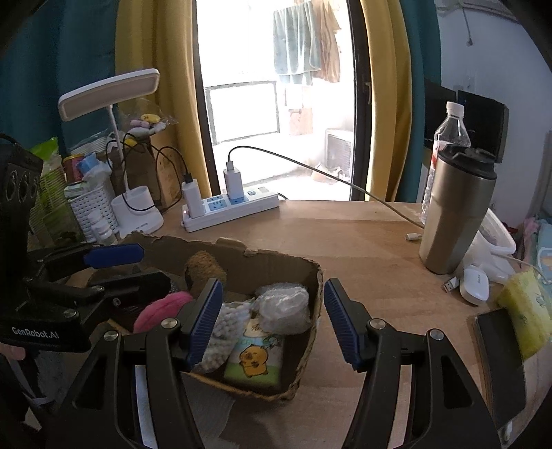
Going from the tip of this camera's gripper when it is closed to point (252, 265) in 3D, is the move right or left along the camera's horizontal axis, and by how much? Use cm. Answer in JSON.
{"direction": "left", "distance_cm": 2.2}

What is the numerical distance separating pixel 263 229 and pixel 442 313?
0.305 meters

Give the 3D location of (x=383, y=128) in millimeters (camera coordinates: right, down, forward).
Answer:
(442, -391, 707)

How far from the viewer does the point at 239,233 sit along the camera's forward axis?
0.360m

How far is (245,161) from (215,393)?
2.008m

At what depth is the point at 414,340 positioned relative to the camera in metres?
0.064

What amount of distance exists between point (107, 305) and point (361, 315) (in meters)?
0.126

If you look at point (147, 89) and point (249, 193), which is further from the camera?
point (249, 193)

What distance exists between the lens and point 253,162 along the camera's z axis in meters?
2.008

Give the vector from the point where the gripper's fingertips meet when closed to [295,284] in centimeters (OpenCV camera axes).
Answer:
(2.1, 2.2, 7.6)

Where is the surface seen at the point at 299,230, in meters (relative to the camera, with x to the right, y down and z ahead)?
(0.045, 0.007, 0.352)

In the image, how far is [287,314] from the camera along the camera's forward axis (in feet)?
0.492

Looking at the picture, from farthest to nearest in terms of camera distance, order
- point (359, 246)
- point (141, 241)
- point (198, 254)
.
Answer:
point (359, 246) → point (141, 241) → point (198, 254)

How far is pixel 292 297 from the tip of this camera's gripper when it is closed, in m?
0.029

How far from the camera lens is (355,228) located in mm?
340

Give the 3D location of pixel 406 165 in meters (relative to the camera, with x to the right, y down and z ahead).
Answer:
(0.618, -0.279, 0.816)

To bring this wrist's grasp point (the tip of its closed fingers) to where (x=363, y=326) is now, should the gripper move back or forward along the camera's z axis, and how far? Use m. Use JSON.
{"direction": "back", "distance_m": 0.055}

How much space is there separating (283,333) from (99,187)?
430 millimetres

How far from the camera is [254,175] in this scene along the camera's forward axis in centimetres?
205.7

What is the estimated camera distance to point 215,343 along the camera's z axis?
5.65 inches

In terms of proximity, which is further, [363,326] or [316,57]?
[316,57]

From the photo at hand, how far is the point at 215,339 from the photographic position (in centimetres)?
14.6

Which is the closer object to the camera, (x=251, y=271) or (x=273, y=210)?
(x=251, y=271)

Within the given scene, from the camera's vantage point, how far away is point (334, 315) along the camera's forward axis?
0.316 feet

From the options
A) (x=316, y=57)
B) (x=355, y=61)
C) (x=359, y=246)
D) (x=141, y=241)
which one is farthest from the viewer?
(x=316, y=57)

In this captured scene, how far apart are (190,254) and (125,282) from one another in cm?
14.4

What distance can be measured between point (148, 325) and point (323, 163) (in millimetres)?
1885
